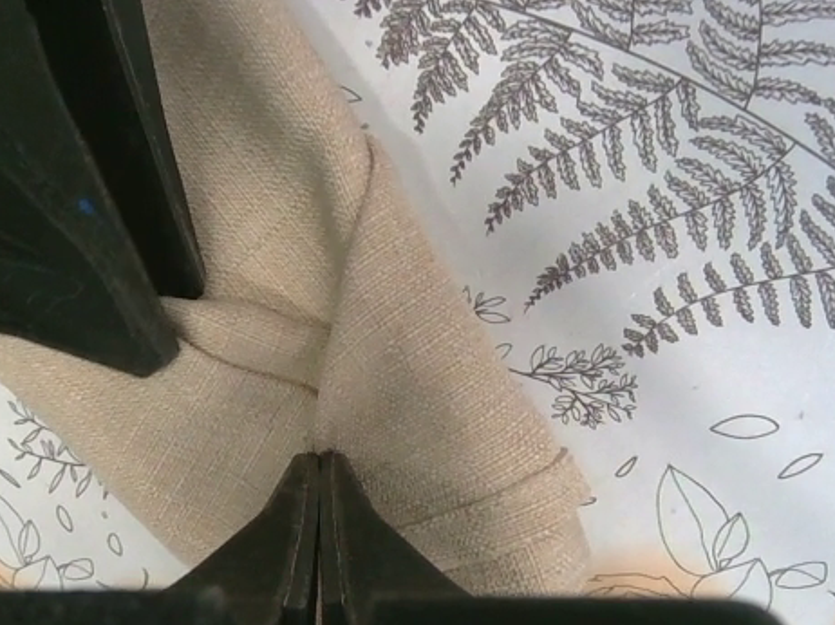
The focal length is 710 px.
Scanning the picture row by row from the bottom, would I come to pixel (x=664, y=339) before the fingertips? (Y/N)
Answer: N
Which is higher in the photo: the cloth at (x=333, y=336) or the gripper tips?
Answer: the cloth at (x=333, y=336)
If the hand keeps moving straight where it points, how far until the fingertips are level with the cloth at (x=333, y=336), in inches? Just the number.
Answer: 0.6
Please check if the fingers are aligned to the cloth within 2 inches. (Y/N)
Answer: Y
